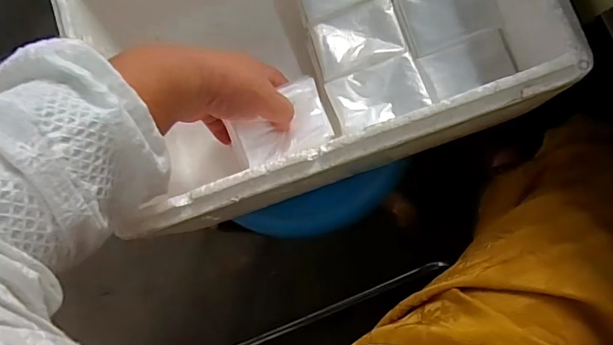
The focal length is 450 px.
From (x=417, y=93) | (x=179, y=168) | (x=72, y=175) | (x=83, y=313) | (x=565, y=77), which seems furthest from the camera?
(x=83, y=313)

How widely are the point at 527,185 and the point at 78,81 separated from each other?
0.430m

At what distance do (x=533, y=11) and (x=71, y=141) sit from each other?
352mm

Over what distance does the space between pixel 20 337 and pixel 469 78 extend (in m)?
0.399

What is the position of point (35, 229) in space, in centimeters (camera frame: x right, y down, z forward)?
(-13.8, 2.9, 24.1)

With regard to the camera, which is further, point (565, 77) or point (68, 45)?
point (565, 77)

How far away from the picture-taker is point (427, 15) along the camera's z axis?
1.415 feet

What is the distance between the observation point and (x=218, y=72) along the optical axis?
1.161 ft

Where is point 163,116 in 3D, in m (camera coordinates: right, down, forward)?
(-0.102, -0.041, 0.331)

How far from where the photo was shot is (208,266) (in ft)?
3.295

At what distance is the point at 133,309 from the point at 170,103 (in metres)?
0.798

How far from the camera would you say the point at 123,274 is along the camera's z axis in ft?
3.253

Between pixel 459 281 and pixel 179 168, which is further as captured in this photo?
pixel 179 168

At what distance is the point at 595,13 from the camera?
33.8 cm

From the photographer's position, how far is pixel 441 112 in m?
0.340

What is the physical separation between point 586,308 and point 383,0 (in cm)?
33.1

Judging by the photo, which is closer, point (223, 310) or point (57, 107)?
point (57, 107)

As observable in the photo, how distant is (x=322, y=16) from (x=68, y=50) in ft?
0.817

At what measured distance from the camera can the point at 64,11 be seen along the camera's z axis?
396 millimetres

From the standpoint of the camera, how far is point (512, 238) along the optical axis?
40.5cm

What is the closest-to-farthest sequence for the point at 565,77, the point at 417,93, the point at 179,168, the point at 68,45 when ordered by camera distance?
1. the point at 68,45
2. the point at 565,77
3. the point at 417,93
4. the point at 179,168

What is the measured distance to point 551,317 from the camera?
360mm

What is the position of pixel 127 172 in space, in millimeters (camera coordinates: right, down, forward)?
(-113, 0, 293)
